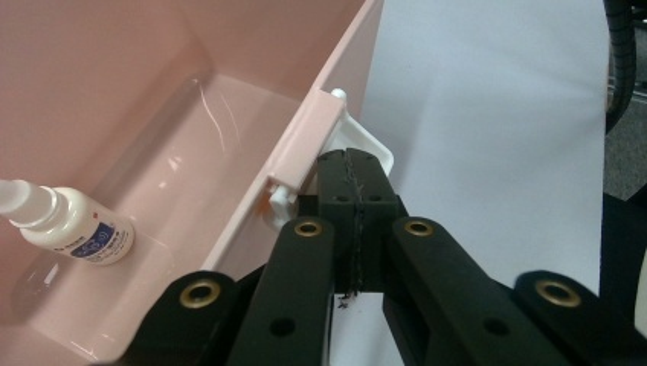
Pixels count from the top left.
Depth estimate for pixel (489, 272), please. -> 20.0 centimeters
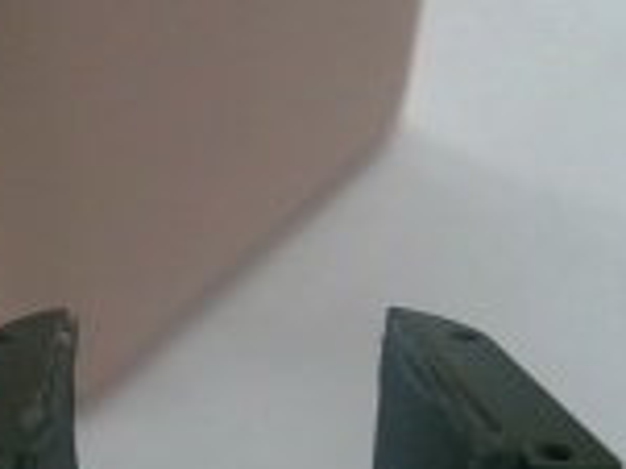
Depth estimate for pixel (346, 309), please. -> 20.9 centimeters
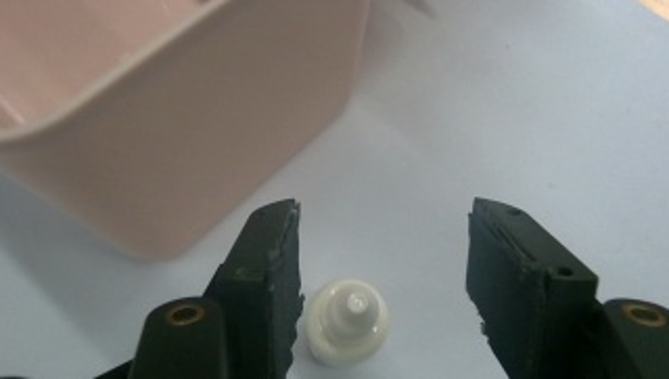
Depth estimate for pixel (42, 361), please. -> 20.0 centimeters
